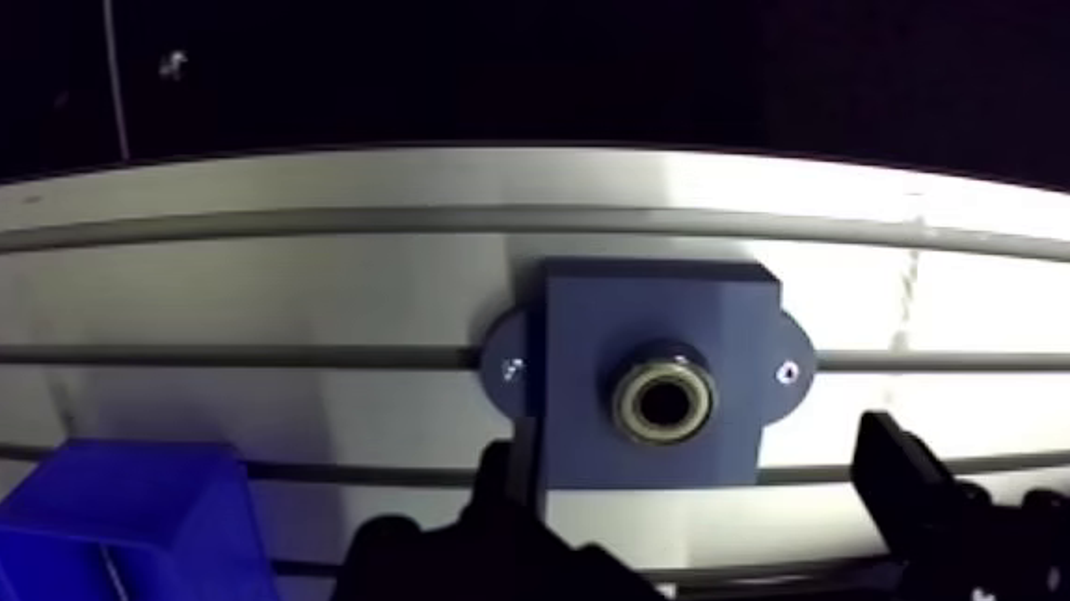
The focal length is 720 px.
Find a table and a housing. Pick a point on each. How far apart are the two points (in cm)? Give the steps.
Table: at (259, 280), depth ≈ 23.6 cm
Housing: at (585, 317), depth ≈ 22.2 cm
Offset across the image ≈ 11.7 cm
Depth offset = 23.6 - 22.2 = 1.4 cm
Straight-line distance = sqrt(offset across the image^2 + depth offset^2) = sqrt(11.7^2 + 1.4^2) = 11.8 cm
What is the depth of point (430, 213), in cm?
23.7
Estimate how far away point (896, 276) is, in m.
0.245
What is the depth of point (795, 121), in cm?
107.8
